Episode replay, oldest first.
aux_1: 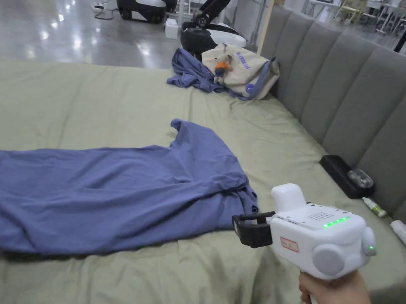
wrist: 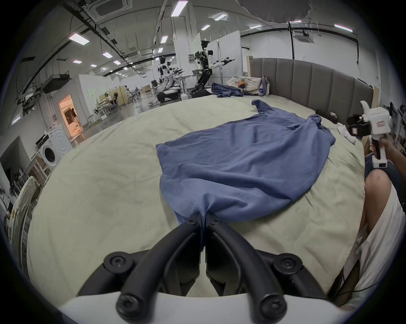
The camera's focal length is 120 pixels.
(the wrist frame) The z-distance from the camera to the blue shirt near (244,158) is 23.6 cm.
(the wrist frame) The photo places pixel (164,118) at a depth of 56.8 cm.
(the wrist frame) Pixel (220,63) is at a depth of 191.9 cm.
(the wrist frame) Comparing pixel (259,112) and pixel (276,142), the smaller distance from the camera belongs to pixel (276,142).
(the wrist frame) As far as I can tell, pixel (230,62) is 228.2 cm from the camera.
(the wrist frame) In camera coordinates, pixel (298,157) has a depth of 21.5 cm.
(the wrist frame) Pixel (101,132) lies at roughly 68.9 cm from the camera.
